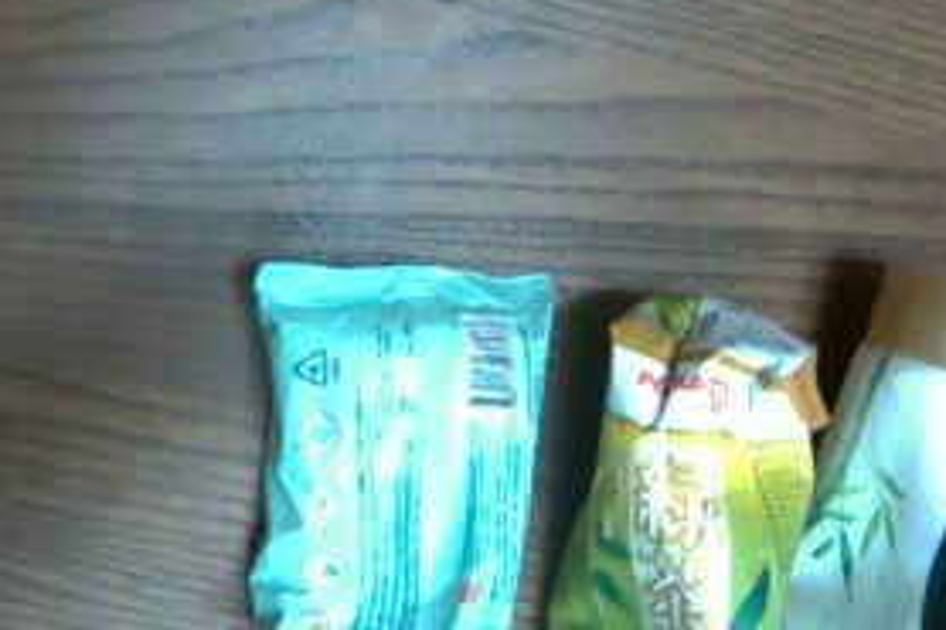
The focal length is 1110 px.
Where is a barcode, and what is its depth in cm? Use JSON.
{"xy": [488, 335], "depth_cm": 29.5}
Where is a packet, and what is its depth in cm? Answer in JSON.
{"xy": [406, 345], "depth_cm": 28.9}
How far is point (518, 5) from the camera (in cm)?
31.6
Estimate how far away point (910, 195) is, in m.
0.34
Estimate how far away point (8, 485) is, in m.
0.29
